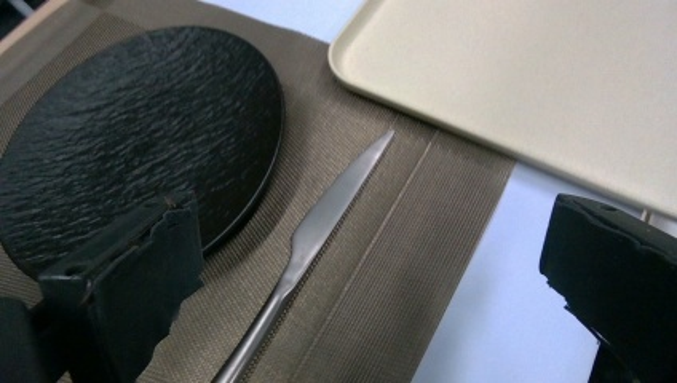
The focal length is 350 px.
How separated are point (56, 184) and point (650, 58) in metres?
0.412

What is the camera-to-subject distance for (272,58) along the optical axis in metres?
0.281

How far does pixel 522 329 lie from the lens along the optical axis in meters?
0.172

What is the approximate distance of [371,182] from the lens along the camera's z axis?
0.725 feet

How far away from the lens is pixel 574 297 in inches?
3.15

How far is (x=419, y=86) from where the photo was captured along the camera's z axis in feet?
0.794

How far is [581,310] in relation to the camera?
0.256 feet

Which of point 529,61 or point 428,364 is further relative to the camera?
point 529,61

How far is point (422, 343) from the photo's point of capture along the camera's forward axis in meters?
0.179

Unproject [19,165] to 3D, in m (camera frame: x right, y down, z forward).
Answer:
(-0.227, -0.019, 0.245)

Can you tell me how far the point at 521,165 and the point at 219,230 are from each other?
0.602 feet

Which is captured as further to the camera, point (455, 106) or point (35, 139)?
point (35, 139)

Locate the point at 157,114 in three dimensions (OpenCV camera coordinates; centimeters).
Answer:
(-13.8, -5.9, 26.3)

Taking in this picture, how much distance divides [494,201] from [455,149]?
0.041m

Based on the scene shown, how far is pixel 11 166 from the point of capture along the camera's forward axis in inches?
9.60

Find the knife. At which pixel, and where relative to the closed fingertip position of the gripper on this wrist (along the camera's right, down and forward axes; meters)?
(320, 232), offset (-0.021, 0.017, 0.097)

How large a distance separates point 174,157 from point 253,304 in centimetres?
11.9

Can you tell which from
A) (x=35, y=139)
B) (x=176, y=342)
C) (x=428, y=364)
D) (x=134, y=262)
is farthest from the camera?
(x=35, y=139)
